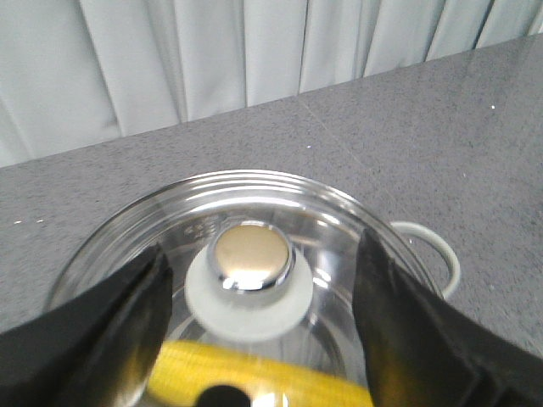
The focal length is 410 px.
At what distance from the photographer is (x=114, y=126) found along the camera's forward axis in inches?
22.26

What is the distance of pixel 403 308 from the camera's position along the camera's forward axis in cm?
8.9

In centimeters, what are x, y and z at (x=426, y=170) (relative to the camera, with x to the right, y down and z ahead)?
(20.2, -1.9, 54.7)

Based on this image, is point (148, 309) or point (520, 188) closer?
point (148, 309)

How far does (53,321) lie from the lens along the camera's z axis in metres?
0.074

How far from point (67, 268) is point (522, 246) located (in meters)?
0.447

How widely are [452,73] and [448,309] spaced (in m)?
0.737

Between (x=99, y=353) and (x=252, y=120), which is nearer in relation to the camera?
(x=99, y=353)

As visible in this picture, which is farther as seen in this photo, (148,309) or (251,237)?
(251,237)

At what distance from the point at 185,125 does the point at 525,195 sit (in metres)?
0.457

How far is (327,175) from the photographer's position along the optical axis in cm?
53.6

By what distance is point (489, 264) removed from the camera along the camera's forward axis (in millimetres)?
440

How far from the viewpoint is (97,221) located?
473 mm

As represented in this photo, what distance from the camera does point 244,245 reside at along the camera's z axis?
8.23 inches

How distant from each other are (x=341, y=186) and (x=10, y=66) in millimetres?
399

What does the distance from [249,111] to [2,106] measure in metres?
0.316

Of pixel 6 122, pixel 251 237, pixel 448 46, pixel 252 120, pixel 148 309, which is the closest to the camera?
pixel 148 309

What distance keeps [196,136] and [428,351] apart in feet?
1.762

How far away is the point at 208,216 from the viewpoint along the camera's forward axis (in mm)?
319

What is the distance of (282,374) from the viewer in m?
0.267

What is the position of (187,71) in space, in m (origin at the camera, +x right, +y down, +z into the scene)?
(-0.114, -0.151, 0.559)

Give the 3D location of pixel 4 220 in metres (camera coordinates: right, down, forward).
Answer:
(-0.301, 0.040, 0.472)

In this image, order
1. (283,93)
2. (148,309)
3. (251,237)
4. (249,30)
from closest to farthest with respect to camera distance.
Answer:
(148,309), (251,237), (249,30), (283,93)
